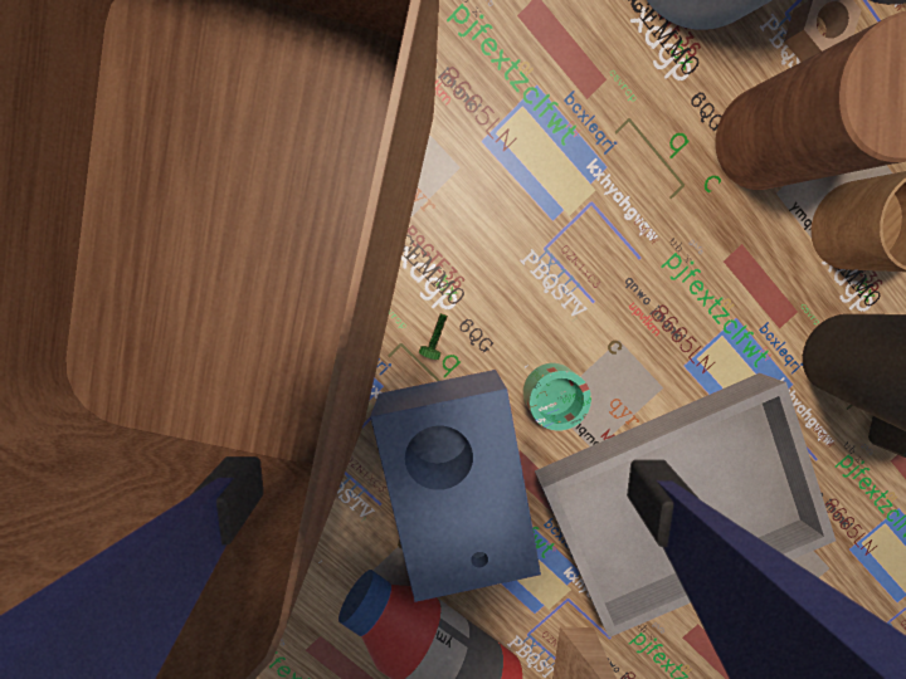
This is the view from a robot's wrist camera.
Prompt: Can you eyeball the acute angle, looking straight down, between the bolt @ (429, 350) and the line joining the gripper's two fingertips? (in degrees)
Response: 71

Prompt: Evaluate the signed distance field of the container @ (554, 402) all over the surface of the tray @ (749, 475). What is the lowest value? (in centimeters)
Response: 2.5

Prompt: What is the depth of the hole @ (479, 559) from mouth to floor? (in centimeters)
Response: 0.8

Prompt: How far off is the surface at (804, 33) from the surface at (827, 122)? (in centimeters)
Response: 8.8

